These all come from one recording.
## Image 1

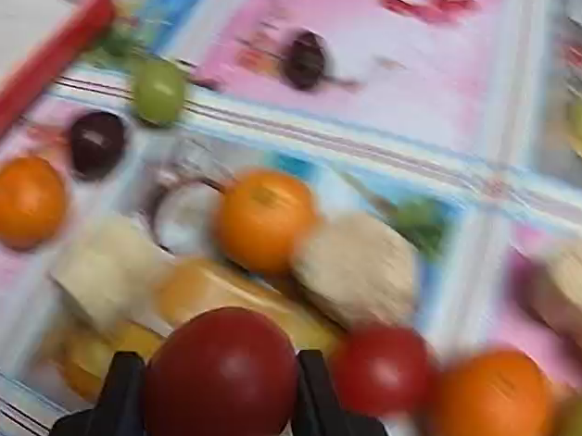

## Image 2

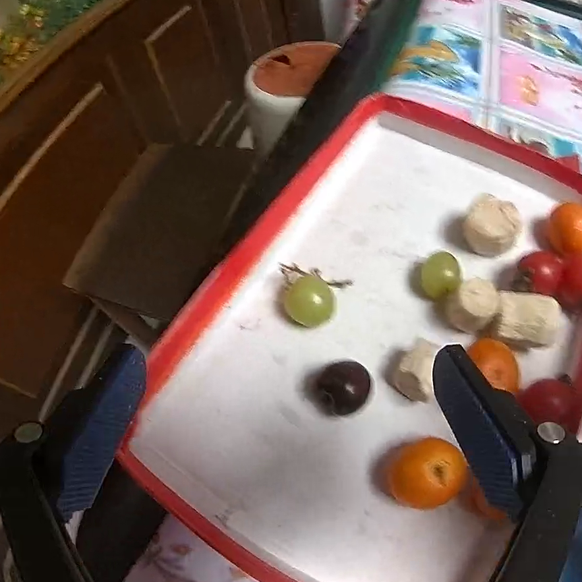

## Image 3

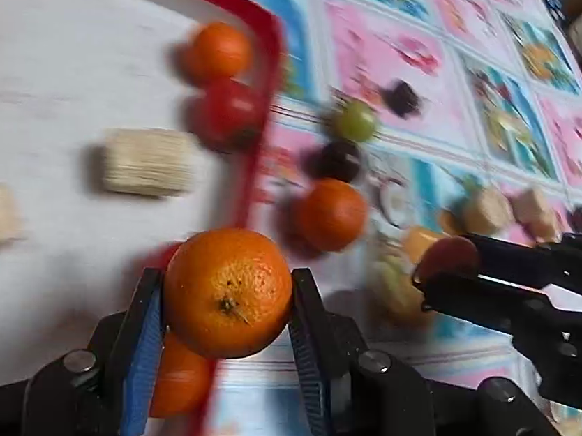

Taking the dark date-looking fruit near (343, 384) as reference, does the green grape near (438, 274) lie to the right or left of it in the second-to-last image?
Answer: right
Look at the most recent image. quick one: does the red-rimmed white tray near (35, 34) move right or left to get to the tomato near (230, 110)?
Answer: right
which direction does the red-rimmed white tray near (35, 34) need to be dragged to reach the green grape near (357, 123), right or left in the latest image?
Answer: right
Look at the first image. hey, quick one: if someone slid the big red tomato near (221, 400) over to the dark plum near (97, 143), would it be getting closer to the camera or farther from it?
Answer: farther
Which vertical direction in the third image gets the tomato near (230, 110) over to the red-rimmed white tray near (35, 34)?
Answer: up
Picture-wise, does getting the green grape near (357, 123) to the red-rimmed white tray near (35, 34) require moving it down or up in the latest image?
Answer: up
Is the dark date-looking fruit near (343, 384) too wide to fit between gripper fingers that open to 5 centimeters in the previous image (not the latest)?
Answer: no
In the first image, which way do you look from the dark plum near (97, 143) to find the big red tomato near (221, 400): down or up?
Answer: down
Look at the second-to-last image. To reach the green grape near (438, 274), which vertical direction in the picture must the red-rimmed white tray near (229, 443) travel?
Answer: up
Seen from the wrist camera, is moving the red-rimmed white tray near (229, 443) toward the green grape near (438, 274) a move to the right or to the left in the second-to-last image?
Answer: right
